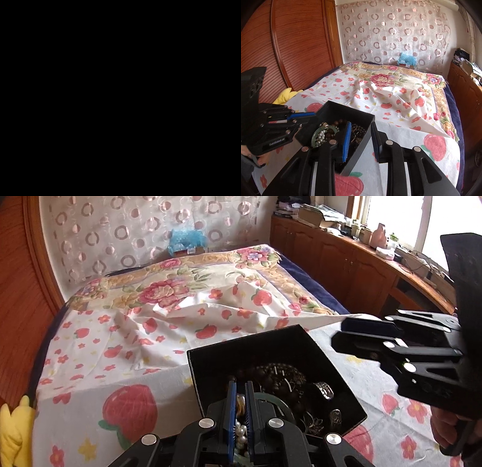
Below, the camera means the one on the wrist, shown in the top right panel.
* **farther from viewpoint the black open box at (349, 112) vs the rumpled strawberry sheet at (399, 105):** the rumpled strawberry sheet
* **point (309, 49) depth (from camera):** 79.3 cm
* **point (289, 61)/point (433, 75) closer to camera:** point (289, 61)
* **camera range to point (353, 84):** 92.5 cm
